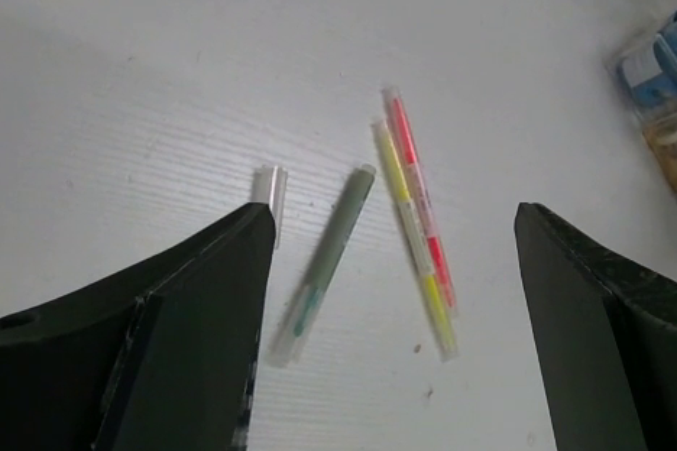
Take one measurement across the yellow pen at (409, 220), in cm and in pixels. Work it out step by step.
Actual size ≈ 15.1 cm
Edge pixels: (378, 122), (452, 356)
Apparent size = √((452 − 378)² + (356 − 122)²) = 245 px
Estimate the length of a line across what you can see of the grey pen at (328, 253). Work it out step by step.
Actual size ≈ 11.9 cm
Edge pixels: (280, 365), (367, 165)
Apparent size = √((367 − 280)² + (365 − 165)²) = 218 px
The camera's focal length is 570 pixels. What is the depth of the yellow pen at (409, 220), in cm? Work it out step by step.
Distance from the camera = focal length × actual size ÷ apparent size = 570 × 15.1 ÷ 245 = 35.1 cm
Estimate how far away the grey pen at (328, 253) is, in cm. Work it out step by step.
Distance from the camera = focal length × actual size ÷ apparent size = 570 × 11.9 ÷ 218 = 31.1 cm
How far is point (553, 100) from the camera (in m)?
0.48
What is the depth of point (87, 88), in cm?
26.2
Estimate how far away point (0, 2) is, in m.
0.25
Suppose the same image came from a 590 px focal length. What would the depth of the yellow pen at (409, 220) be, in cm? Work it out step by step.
Distance from the camera = focal length × actual size ÷ apparent size = 590 × 15.1 ÷ 245 = 36.4 cm
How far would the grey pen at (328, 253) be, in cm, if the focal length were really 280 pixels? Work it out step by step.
Distance from the camera = focal length × actual size ÷ apparent size = 280 × 11.9 ÷ 218 = 15.3 cm
